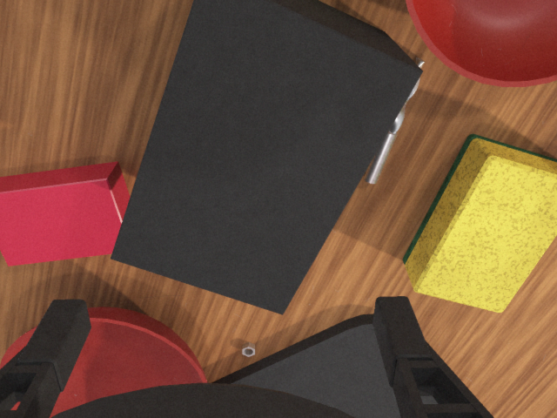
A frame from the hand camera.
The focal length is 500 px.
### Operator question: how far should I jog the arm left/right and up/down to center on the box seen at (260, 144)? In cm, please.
Roughly 0.8 cm right and 1.9 cm up.

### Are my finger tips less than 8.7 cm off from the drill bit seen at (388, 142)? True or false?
False

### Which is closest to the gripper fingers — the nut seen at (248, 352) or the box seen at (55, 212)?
It's the box.

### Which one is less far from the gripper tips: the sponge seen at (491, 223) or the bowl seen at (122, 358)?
Looks like the sponge.

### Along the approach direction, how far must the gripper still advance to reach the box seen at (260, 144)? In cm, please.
8.8 cm along the approach axis.

